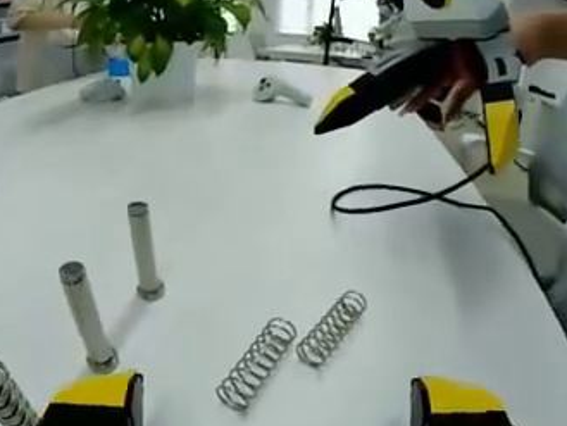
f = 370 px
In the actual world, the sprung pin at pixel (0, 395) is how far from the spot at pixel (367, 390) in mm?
~151 millimetres.
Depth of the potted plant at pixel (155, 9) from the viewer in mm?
~547 millimetres.
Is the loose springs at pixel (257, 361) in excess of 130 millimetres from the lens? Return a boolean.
True
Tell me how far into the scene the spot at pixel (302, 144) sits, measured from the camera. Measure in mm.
~478 millimetres.
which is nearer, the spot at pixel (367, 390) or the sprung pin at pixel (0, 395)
The sprung pin at pixel (0, 395).
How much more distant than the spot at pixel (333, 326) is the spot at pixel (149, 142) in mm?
~285 millimetres.
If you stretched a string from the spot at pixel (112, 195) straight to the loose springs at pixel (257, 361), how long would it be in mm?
~227 millimetres.
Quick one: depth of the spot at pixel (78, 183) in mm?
~333 millimetres.
